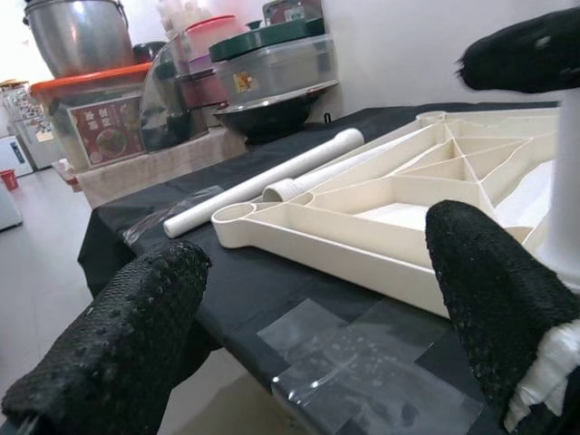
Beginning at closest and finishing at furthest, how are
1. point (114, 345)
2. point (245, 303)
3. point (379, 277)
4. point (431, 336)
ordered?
point (114, 345)
point (431, 336)
point (379, 277)
point (245, 303)

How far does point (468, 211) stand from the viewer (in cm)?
9.0

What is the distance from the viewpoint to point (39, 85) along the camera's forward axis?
39.81 inches

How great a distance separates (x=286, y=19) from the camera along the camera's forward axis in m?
1.210

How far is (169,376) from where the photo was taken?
0.252 feet

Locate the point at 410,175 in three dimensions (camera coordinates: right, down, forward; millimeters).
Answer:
(136, -40, 409)

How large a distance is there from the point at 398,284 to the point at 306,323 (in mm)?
78

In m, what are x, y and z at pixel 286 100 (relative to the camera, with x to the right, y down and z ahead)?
(-0.007, -0.317, 1.043)

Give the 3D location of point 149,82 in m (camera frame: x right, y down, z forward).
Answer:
(-0.451, -0.415, 1.175)

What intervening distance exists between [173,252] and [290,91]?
1043 mm

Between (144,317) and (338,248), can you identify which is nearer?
(144,317)

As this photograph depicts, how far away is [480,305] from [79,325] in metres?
0.076

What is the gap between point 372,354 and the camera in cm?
24.5

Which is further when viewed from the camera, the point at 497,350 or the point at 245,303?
the point at 245,303

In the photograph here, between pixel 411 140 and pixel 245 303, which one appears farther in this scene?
pixel 411 140

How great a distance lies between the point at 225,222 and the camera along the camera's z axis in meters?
0.421

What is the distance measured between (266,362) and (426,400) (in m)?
0.111

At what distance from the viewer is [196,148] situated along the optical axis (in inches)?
49.16

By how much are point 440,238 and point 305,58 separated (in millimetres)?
1097

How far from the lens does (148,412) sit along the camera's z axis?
2.68 inches

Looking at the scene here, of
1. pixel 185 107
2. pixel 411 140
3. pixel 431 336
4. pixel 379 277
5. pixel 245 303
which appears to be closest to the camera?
pixel 431 336

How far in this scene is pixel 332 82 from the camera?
3.748 ft

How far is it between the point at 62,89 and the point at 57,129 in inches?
4.82
